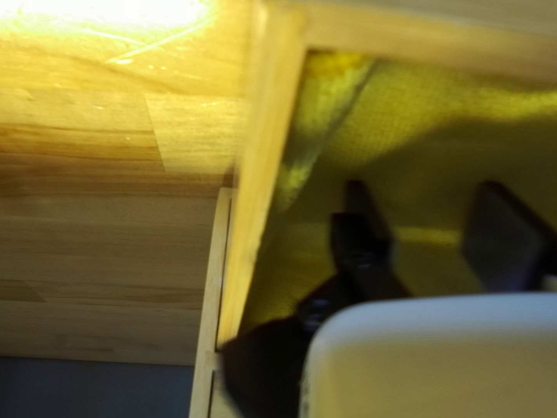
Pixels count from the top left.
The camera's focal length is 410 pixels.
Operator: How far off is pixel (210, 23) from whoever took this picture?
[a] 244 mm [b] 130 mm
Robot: [b]
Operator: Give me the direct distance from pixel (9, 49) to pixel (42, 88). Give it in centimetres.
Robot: 1.7 cm
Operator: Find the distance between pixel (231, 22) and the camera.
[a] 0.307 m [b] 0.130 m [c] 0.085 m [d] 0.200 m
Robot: [b]
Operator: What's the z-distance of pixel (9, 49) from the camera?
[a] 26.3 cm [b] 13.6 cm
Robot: [b]
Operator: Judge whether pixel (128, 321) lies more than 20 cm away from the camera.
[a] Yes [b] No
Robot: [a]
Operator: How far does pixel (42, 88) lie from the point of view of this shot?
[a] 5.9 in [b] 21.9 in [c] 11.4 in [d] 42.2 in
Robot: [a]
